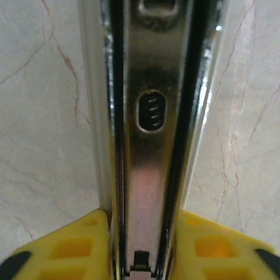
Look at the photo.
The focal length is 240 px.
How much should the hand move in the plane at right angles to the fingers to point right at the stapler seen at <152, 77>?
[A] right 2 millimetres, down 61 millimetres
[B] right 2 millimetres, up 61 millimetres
B
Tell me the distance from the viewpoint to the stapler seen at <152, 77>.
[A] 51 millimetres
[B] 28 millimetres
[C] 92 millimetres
A
